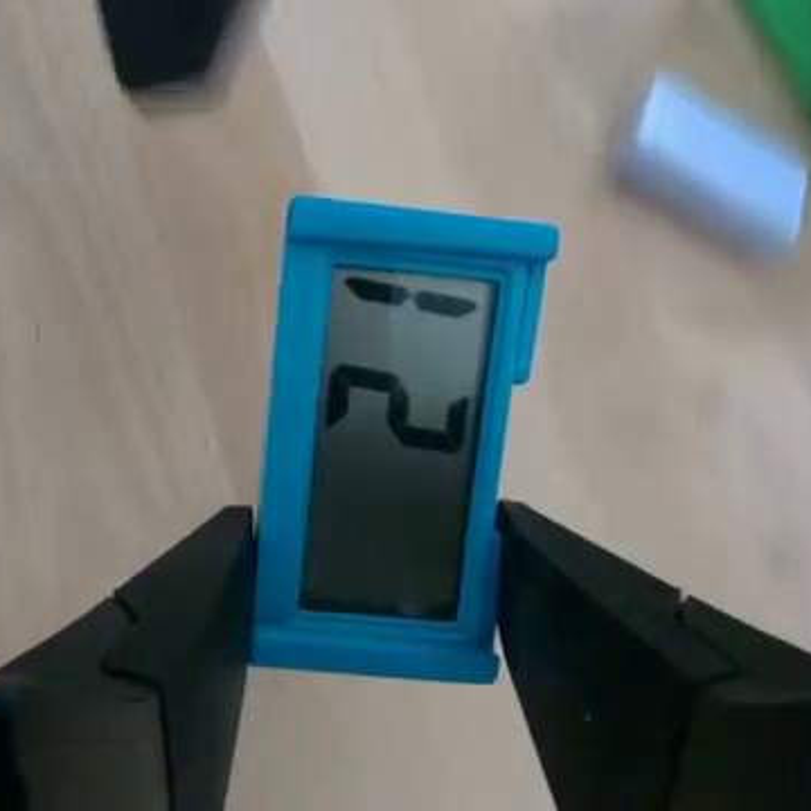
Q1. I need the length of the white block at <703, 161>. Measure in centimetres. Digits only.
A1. 6.2

